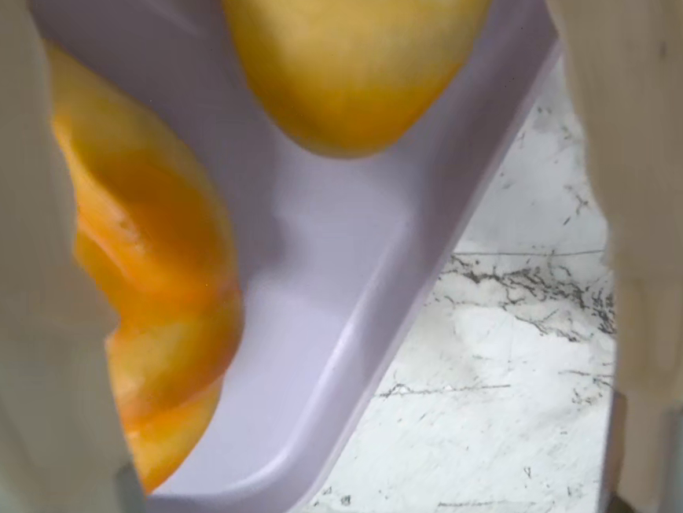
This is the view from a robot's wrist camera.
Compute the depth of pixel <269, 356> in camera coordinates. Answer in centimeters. Around 13.7 cm.
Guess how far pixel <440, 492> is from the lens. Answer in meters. 0.189 m.
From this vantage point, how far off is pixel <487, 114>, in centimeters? I'd say 11.1 cm.
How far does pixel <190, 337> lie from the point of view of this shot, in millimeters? Its depth is about 102 mm.
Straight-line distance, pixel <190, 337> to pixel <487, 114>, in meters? It comes to 0.073 m.
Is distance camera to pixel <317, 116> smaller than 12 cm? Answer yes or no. Yes
